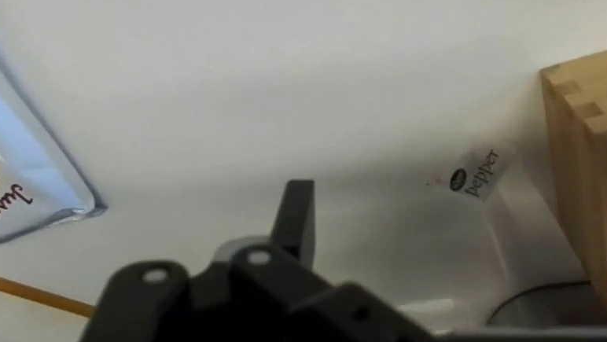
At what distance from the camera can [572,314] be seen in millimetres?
282

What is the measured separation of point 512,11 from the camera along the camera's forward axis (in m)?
0.22

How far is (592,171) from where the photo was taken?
0.19 metres

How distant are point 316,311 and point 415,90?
0.541 ft

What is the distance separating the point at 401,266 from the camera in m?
0.29

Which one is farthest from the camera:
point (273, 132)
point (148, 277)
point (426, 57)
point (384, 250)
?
point (384, 250)

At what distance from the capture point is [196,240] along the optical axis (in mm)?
288

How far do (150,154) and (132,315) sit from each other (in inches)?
6.68

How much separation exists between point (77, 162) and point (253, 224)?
8.3 centimetres

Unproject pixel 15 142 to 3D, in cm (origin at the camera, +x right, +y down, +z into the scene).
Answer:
(-12.2, -1.2, 25.8)

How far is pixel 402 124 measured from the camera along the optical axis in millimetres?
249

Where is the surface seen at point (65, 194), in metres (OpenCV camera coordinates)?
(-0.106, 0.010, 0.271)

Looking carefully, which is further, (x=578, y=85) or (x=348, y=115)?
(x=348, y=115)

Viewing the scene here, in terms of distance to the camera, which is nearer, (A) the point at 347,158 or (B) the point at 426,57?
(B) the point at 426,57

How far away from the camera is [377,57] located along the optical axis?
23.3 cm

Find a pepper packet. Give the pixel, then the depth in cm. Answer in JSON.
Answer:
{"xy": [481, 171], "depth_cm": 26.0}

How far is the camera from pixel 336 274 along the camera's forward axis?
297 mm

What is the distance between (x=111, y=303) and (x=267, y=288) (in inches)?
1.06
